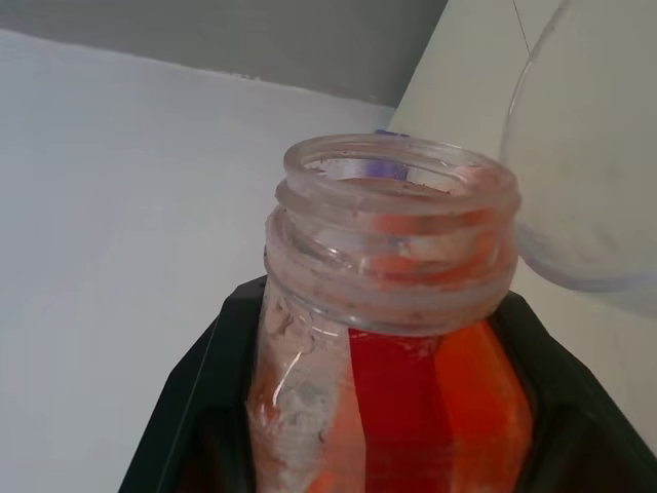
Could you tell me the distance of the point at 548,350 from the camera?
0.219 ft

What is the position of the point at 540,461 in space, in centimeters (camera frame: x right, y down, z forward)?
(3.4, 3.4, 6.5)

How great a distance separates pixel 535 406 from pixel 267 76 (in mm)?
883

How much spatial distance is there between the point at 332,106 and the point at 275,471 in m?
0.88

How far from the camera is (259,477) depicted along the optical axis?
65 millimetres

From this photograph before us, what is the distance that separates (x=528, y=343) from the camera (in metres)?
0.07

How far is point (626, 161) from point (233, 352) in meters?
0.29

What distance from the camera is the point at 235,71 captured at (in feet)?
2.71

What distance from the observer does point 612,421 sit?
0.06m

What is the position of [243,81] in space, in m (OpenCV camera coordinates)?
(-0.177, -0.347, 0.841)

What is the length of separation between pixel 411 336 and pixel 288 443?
2.5cm

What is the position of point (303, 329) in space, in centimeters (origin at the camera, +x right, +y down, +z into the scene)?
(-0.4, 1.3, 6.7)

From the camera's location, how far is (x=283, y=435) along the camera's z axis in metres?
0.06

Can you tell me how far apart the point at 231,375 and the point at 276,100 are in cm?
85.3

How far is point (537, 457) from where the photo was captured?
0.07 metres

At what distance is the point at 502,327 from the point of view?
70mm

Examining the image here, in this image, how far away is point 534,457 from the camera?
0.212ft
